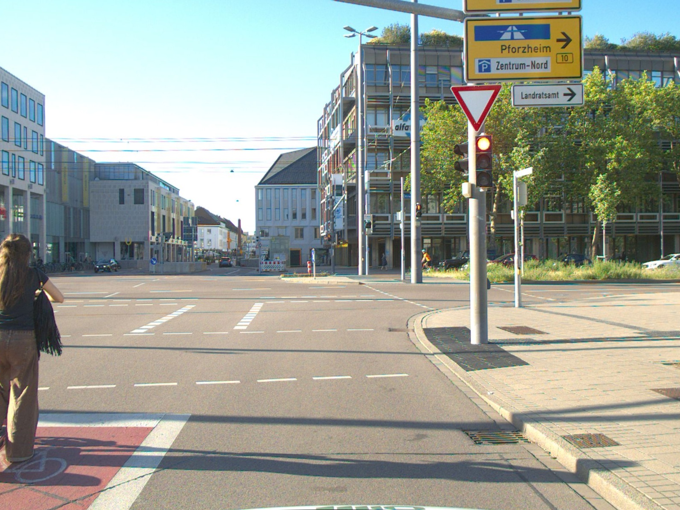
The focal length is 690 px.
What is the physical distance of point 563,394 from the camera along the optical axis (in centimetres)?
725

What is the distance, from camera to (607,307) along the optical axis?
17.6 meters

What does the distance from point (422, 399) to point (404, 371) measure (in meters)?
1.60

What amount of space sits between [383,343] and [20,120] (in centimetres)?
7790

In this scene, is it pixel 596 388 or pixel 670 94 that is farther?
pixel 670 94

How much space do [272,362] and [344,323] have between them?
5.12 metres

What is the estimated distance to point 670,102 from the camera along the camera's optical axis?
57.7 metres

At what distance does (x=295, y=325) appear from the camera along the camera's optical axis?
14.0 meters

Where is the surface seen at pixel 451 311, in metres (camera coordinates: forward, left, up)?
(17.47, -2.82, -1.36)

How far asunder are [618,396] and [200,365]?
17.0 ft

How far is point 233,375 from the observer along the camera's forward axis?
8.46 m

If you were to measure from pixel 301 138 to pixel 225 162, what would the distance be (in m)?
3.98

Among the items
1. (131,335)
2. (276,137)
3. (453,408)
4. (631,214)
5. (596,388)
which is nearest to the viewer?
(453,408)

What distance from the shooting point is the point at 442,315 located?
53.0ft

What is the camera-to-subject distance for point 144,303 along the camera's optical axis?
19921 mm

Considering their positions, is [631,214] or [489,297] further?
[631,214]

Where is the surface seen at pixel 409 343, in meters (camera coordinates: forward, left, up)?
(11.47, -1.17, -1.41)

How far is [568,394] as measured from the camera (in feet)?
23.8

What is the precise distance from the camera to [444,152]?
58.6 m

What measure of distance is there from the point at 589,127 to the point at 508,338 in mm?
57101

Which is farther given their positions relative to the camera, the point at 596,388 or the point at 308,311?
the point at 308,311

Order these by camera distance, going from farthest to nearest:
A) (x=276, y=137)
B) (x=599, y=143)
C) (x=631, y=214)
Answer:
1. (x=631, y=214)
2. (x=599, y=143)
3. (x=276, y=137)

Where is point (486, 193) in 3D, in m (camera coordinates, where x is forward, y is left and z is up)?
(68.42, -14.59, 5.86)
